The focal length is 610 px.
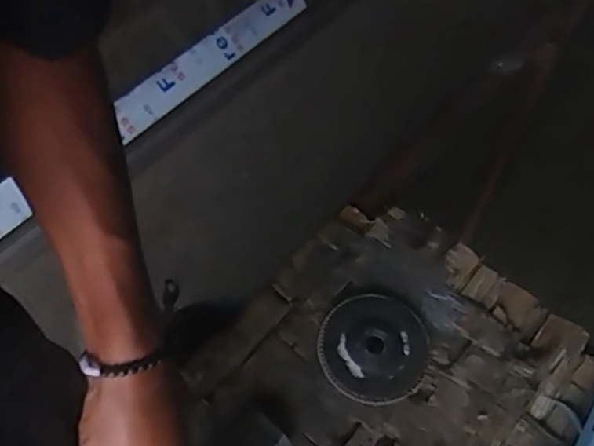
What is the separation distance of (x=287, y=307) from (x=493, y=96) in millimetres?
1254

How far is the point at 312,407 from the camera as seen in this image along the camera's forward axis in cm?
49.9

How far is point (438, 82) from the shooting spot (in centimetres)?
162.4

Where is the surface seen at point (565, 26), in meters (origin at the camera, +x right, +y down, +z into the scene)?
(0.600, -0.439, 1.357)

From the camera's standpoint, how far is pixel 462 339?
532 millimetres

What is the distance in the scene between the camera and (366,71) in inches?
68.44

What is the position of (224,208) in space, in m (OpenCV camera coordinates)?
(-0.195, -0.039, 1.642)

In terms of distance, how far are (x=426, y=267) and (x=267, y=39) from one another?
4.713ft

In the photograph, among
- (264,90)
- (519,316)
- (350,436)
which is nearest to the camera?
(350,436)

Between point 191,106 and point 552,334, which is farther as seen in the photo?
point 191,106

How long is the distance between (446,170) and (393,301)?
1.300 metres

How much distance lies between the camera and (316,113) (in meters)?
1.769

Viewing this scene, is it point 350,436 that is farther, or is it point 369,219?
point 369,219

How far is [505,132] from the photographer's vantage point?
5.363 ft

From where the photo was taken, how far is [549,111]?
5.150ft

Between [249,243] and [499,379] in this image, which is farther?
[249,243]

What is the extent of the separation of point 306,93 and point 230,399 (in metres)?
1.395

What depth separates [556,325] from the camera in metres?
0.538

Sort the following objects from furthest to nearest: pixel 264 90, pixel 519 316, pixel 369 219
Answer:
pixel 264 90 > pixel 369 219 > pixel 519 316

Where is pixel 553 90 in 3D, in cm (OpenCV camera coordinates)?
(64.2, -33.1, 152.1)

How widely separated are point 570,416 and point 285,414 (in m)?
0.234

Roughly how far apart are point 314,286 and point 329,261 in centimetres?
3.3

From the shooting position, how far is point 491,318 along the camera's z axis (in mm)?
544
